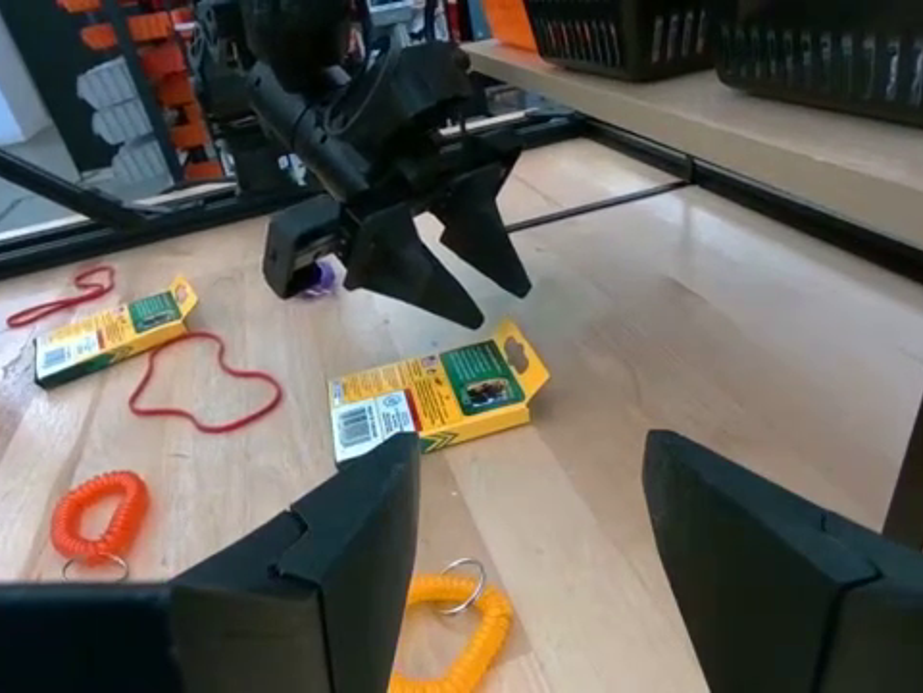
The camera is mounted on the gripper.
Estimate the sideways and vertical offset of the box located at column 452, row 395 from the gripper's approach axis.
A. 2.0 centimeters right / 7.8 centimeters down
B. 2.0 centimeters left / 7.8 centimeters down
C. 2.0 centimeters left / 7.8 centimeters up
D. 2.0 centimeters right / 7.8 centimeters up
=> B
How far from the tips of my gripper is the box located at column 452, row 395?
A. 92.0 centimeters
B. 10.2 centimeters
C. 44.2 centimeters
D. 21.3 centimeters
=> D
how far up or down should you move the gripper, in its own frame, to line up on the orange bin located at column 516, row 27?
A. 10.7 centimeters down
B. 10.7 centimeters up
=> B
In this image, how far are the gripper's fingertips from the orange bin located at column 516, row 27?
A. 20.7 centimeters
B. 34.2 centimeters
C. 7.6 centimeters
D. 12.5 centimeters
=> B
